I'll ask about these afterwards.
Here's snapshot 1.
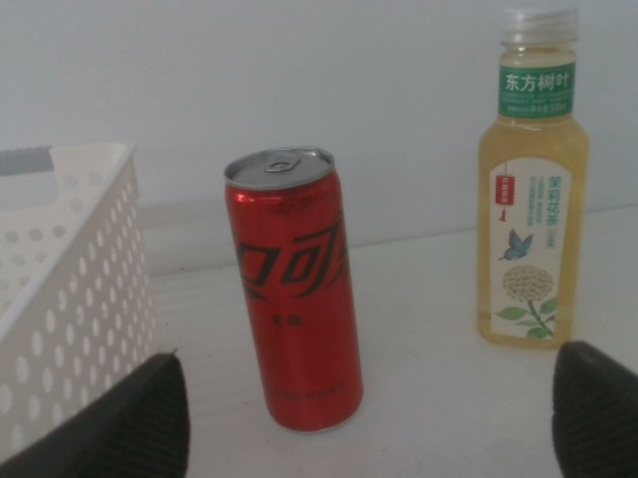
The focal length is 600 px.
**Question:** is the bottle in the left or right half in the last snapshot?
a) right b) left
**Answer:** a)

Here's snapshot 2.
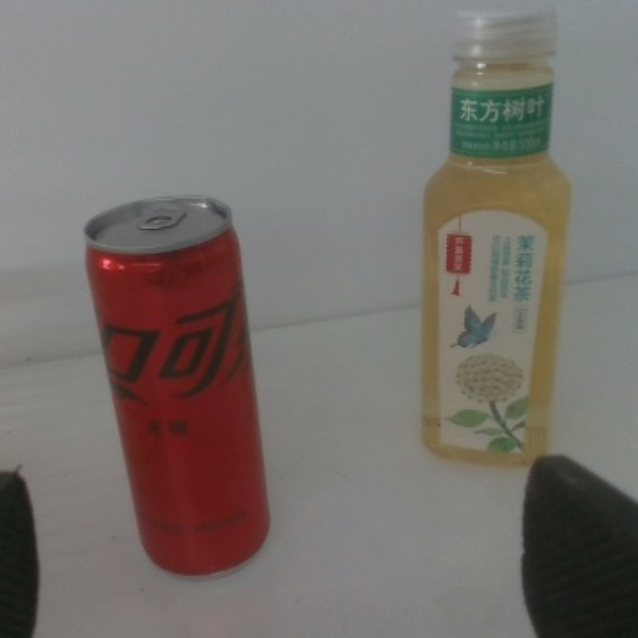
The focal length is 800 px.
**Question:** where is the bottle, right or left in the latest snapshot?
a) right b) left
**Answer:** a)

